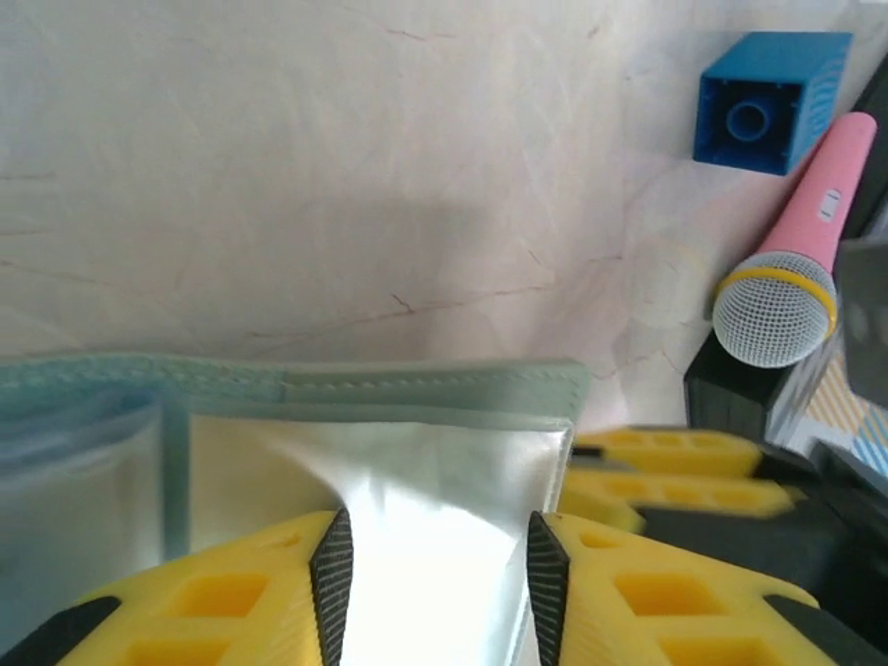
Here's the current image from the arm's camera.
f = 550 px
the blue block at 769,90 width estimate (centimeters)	4.6
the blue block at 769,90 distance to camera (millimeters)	170
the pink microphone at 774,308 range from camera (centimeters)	24.6
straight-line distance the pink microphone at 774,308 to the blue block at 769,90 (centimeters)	11.2
